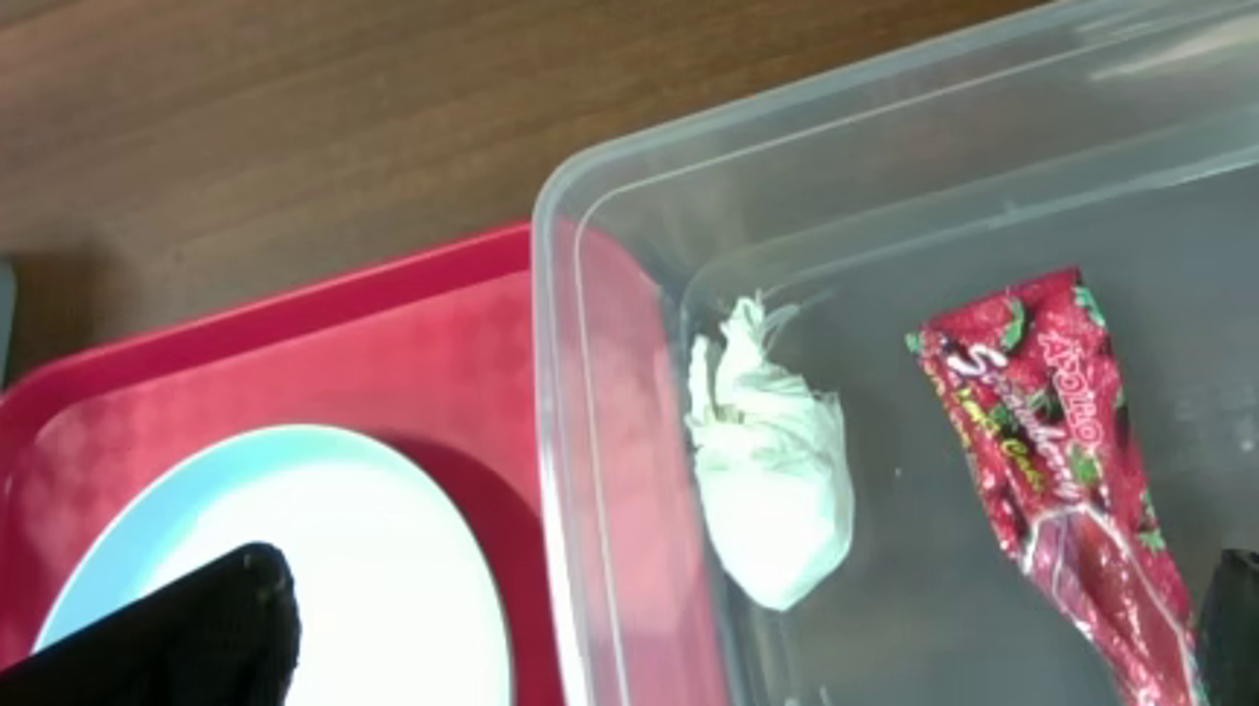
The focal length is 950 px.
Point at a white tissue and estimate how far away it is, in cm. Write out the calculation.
Position in the image: (766, 425)
Opposite edges: (743, 301), (796, 601)
Size in the image = √((796 − 743)² + (601 − 301)²) = 305 px
Physical size ≈ 8.9 cm
Distance from the camera = focal length × physical size / size in the image = 950 × 8.9 / 305 = 27.7 cm
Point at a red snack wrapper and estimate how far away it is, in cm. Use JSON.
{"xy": [1019, 361], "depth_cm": 28.1}
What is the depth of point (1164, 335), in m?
0.286
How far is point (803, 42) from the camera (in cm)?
36.3
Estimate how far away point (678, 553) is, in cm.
26.4
